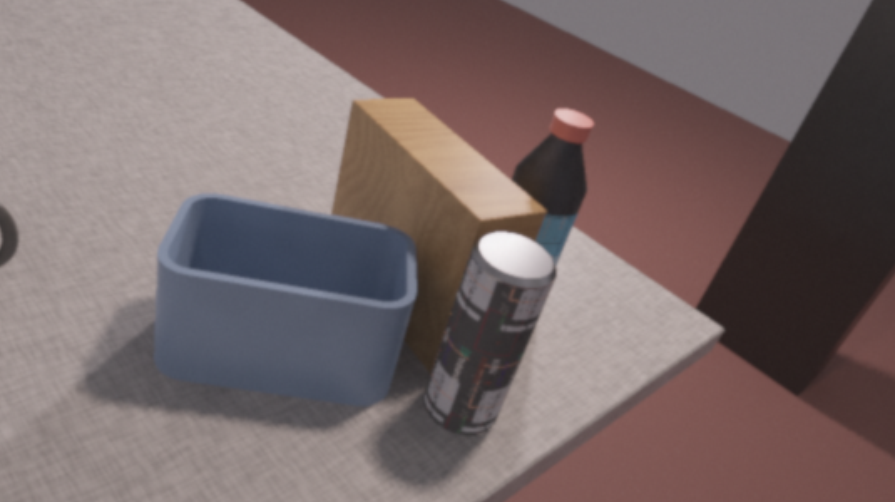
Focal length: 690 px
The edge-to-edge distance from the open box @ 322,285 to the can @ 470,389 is 2.5 centimeters.
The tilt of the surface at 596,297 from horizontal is 0°.
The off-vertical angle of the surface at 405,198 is 0°.
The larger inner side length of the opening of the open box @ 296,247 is 14.7 centimeters.
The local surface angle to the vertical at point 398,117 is 90°.
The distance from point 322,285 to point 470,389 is 14.7 centimeters.
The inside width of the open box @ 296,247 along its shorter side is 8.3 centimeters.
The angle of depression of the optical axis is 32°.
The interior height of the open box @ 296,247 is 8.0 centimeters.
